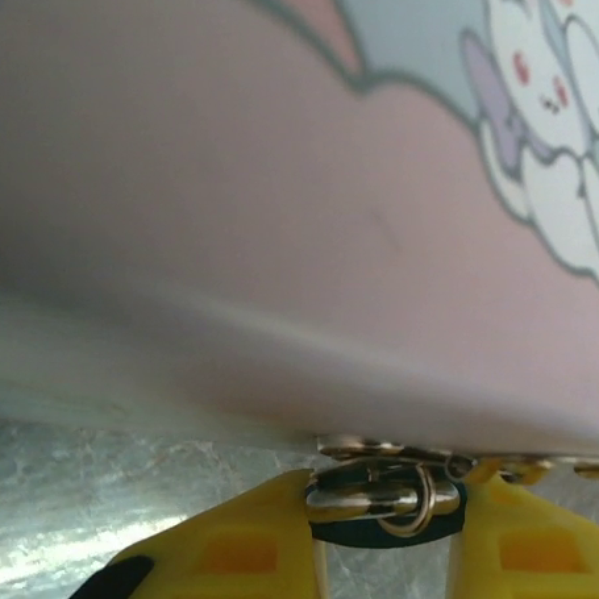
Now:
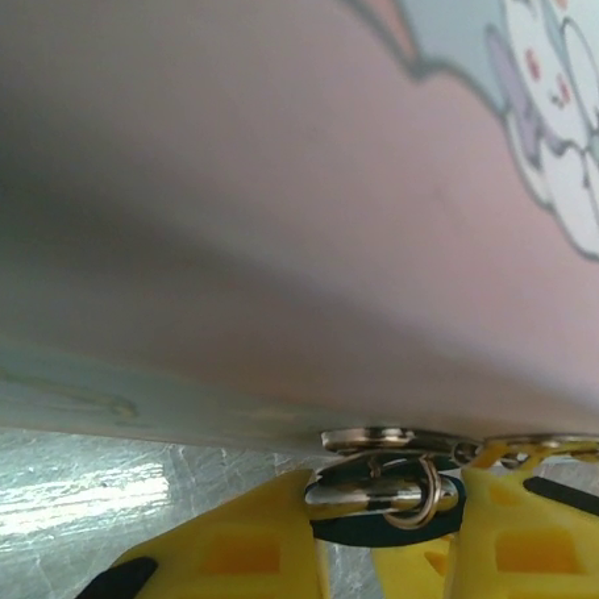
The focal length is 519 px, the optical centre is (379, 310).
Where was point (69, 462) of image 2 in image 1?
hidden
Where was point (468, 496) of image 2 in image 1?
on the gripper
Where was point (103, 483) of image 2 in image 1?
hidden
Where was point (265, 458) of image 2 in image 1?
hidden
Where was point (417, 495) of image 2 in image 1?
moved
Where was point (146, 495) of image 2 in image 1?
hidden
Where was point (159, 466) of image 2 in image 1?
hidden
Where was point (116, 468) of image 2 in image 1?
hidden
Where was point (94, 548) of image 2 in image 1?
out of view
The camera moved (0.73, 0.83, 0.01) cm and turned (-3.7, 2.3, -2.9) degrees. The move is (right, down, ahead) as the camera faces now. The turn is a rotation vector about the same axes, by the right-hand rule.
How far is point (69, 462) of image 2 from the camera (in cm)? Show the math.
In image 1: hidden, so can't triangulate
Depth: about 12.4 cm
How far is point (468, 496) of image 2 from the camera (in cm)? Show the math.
In image 1: it moves with the camera, so can't triangulate
Depth: about 7.9 cm
